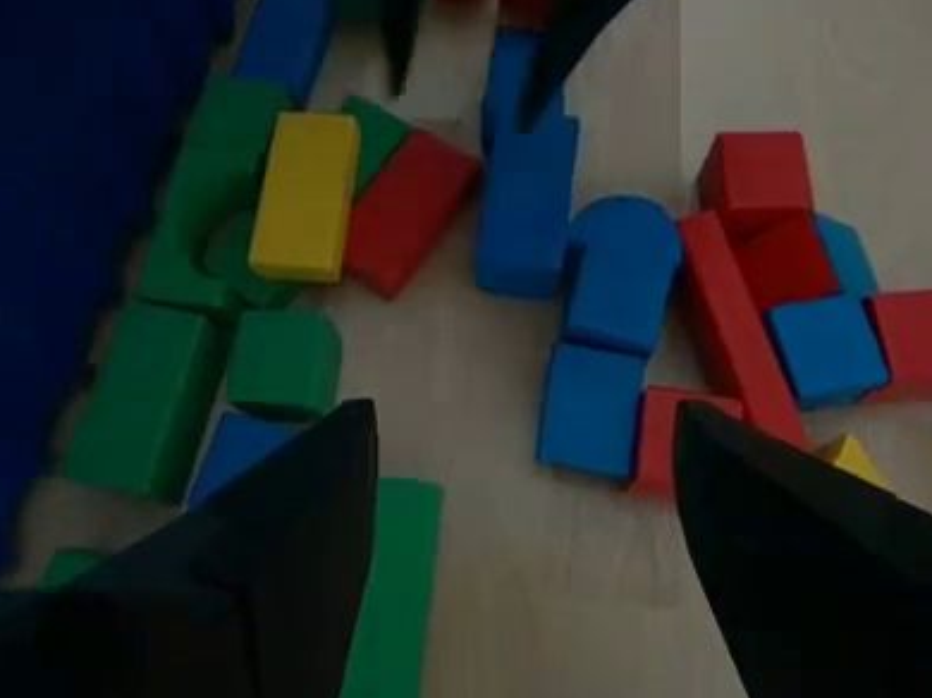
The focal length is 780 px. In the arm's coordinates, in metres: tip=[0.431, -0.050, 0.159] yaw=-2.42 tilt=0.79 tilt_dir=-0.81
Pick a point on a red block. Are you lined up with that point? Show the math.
Red block: at (412, 201)
Spot straight below the gripper: (515, 568)
Offset right in the image ≈ -0.035 m
Offset up in the image ≈ 0.124 m
Image right, in the arm's axes = (cos(yaw), sin(yaw)) = (cos(-2.42), sin(-2.42)) = (-0.751, -0.661)
Image up, in the arm's axes = (-sin(yaw), cos(yaw)) = (0.661, -0.751)
Move = offset right × image right + offset up × image up = -0.035 × (-0.751, -0.661) + 0.124 × (0.661, -0.751) = (0.108, -0.070) m
Goal = tip + move = (0.431, -0.050) + (0.108, -0.070) = (0.539, -0.120) m
Distance to move = √(0.108² + (-0.070)²) = 0.129 m
Lined up (within 0.02 m)? 0.129 ≥ 0.02, so no
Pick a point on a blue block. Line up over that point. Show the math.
Blue block: at (820, 331)
Spot straight below the gripper: (515, 568)
Offset right in the image ≈ 0.096 m
Offset up in the image ≈ 0.067 m
Image right, in the arm's axes = (cos(yaw), sin(yaw)) = (cos(-2.42), sin(-2.42)) = (-0.751, -0.661)
Image up, in the arm's axes = (-sin(yaw), cos(yaw)) = (0.661, -0.751)
Move = offset right × image right + offset up × image up = 0.096 × (-0.751, -0.661) + 0.067 × (0.661, -0.751) = (-0.028, -0.114) m
Goal = tip + move = (0.431, -0.050) + (-0.028, -0.114) = (0.403, -0.164) m
Distance to move = √((-0.028)² + (-0.114)²) = 0.117 m
Lined up to begin with (within 0.02 m)? 0.117 ≥ 0.02, so no
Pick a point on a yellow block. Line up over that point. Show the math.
Yellow block: at (316, 144)
Spot straight below the gripper: (515, 568)
Offset right in the image ≈ -0.068 m
Offset up in the image ≈ 0.139 m
Image right, in the arm's axes = (cos(yaw), sin(yaw)) = (cos(-2.42), sin(-2.42)) = (-0.751, -0.661)
Image up, in the arm's axes = (-sin(yaw), cos(yaw)) = (0.661, -0.751)
Move = offset right × image right + offset up × image up = -0.068 × (-0.751, -0.661) + 0.139 × (0.661, -0.751) = (0.143, -0.059) m
Goal = tip + move = (0.431, -0.050) + (0.143, -0.059) = (0.574, -0.109) m
Distance to move = √(0.143² + (-0.059)²) = 0.155 m
Lined up to begin with (within 0.02 m)? 0.155 ≥ 0.02, so no
